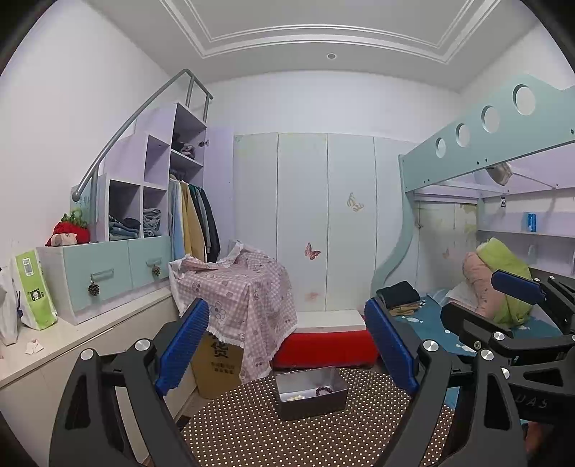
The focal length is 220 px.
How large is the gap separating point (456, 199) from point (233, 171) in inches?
78.88

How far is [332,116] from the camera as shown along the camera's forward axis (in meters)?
1.691

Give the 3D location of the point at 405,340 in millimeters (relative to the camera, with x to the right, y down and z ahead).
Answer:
(50, 42, 79)

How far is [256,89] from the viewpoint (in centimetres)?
173.1

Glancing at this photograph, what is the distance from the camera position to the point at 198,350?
3.630 feet

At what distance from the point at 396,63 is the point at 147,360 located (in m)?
2.555

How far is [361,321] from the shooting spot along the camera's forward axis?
1.512 m

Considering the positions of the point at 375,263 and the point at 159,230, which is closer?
the point at 159,230

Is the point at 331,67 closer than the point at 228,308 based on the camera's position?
No

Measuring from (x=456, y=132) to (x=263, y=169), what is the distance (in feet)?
4.697

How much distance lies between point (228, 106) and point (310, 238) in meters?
1.443

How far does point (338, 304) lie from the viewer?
69.68 inches

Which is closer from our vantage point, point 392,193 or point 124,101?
point 124,101

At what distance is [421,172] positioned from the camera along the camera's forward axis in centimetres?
129.8

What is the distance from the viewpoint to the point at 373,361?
141.8 centimetres

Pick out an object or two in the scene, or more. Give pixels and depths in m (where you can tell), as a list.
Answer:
- red low box (323, 346): 1.425 m
- brown dotted cloth (287, 439)
- white counter (54, 344)
- pink checked cloth (237, 287): 1.030 m
- dark beaded bracelet (326, 389)
- grey metal box (310, 402): 0.361 m

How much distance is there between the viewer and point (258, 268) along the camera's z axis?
1416 mm

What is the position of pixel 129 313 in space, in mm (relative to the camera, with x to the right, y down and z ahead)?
(-669, 307, 726)
